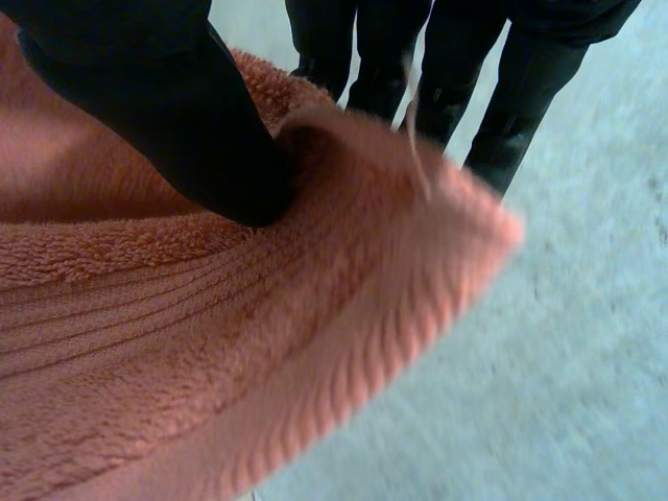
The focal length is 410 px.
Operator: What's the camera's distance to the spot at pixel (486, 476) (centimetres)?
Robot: 68 centimetres
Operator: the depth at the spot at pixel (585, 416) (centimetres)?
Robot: 66 centimetres
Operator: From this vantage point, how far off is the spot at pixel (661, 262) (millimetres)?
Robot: 641 millimetres
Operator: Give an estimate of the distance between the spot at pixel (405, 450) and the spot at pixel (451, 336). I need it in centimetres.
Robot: 21 centimetres
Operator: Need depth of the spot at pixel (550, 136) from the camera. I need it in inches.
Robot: 26 inches
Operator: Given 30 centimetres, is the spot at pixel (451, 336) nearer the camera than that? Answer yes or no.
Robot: no
